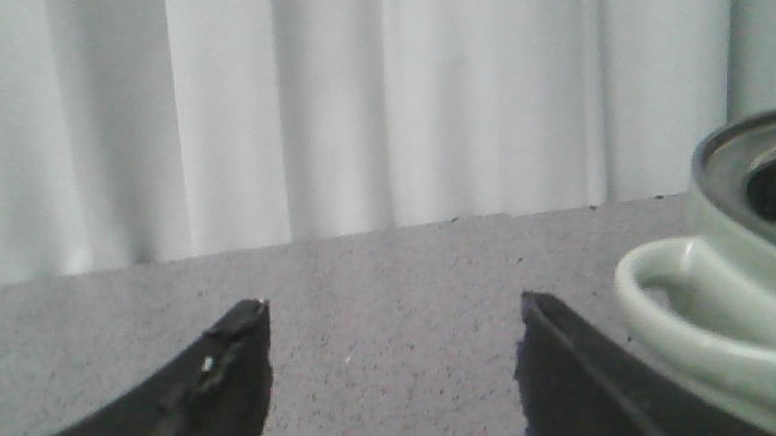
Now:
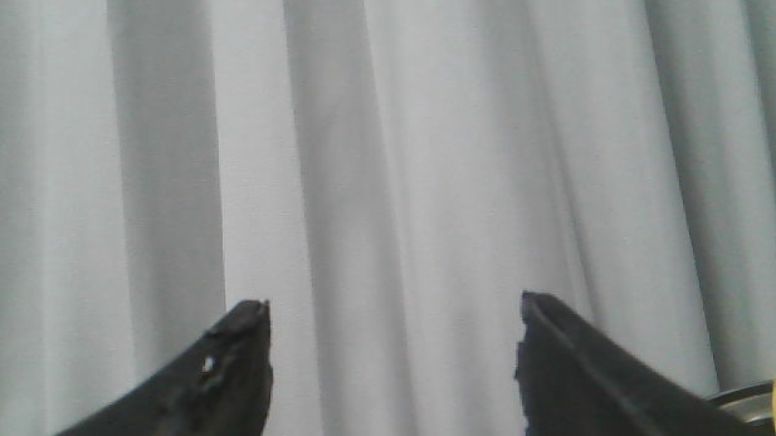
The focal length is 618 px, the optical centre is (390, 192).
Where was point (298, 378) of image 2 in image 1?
[258, 130]
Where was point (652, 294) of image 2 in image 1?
[673, 51]
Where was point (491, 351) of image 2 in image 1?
[480, 109]
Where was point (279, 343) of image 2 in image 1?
[235, 88]
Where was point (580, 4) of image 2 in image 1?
out of view
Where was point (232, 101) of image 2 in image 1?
out of view
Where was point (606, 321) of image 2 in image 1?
[615, 81]
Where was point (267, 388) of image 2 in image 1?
on the gripper
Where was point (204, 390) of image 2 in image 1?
on the gripper
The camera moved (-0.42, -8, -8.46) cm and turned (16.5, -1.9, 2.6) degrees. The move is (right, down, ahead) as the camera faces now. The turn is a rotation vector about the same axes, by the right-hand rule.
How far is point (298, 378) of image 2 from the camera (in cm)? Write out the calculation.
In image 1: (258, 130)
Lens distortion: small
With the camera's turn undone = (258, 130) rotated by (-16.5, 1.9, -2.6) degrees = (279, 315)
Disparity in y = 315 - 378 = -63 px
Pixels from centre = 315 - 192 = 123 px
Depth = (focal length * move down - pixels from centre * move ahead) / disparity = (618 * (-8) - 123 * (-8.46)) / (-63) = (-4944 - (-1040.58)) / (-63) = -3903.42 / (-63) = 62.0 cm
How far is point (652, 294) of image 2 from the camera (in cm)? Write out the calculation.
In image 1: (673, 51)
Lens distortion: small
With the camera's turn undone = (673, 51) rotated by (-16.5, 1.9, -2.6) degrees = (688, 218)
Disparity in y = 218 - 294 = -76 px
Pixels from centre = 218 - 192 = 26 px
Depth = (focal length * move down - pixels from centre * move ahead) / disparity = (618 * (-8) - 26 * (-8.46)) / (-76) = (-4944 - (-219.96)) / (-76) = -4724.04 / (-76) = 62.2 cm
